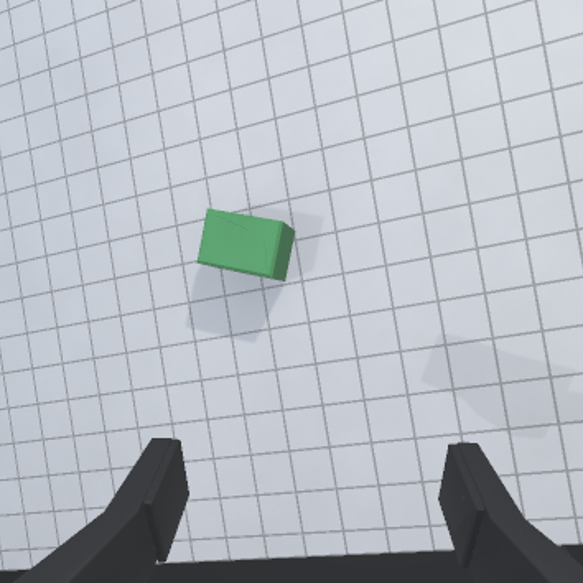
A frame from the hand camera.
(1) Follow the gripper's pointing line: does it get within 0.049m of pixel (353,274)?
1. No
2. Yes
Solution: 2.
(2) Which horizontal and vertical shift centers the end effector on the block?
1. right by 0.036m / down by 0.033m
2. right by 0.036m / up by 0.033m
3. left by 0.036m / down by 0.033m
4. left by 0.036m / up by 0.033m
Solution: 4.
(3) For the fingertips to meet pixel (17,181), what sideways, vertical and forward/back shift is required?
1. left by 0.199m / down by 0.055m / forward by 0.193m
2. left by 0.199m / up by 0.055m / forward by 0.193m
3. right by 0.199m / down by 0.055m / forward by 0.193m
4. right by 0.199m / up by 0.055m / forward by 0.193m
Solution: 2.
(4) the depth at the block?
1. 0.784m
2. 0.207m
3. 1.525m
4. 0.403m
Solution: 2.
